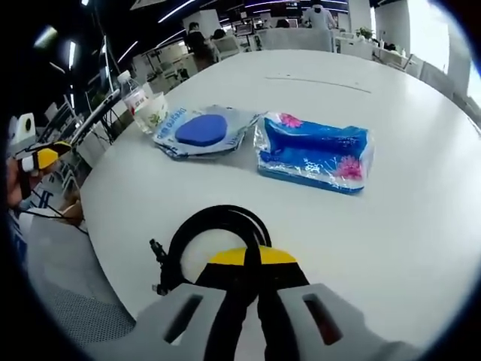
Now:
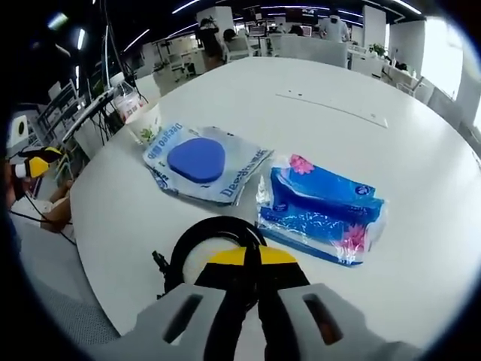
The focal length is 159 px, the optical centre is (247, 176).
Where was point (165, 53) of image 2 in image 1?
[156, 62]
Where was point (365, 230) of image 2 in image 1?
[359, 161]
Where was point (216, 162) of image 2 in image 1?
[219, 128]
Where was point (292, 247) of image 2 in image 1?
[292, 182]
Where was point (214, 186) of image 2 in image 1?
[219, 143]
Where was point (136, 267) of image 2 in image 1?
[147, 228]
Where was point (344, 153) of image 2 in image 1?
[331, 111]
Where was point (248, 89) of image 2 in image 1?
[241, 77]
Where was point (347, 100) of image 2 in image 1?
[332, 75]
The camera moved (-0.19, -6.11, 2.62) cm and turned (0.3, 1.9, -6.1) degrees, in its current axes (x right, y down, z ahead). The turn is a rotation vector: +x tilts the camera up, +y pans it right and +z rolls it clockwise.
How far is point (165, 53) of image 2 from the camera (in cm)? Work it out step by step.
Same point in image 1: (156, 62)
Lens distortion: too large to triangulate
Depth by eye ≈ 318.4 cm
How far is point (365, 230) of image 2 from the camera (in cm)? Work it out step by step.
Same point in image 1: (359, 161)
Lens distortion: too large to triangulate
Depth by eye ≈ 13.0 cm
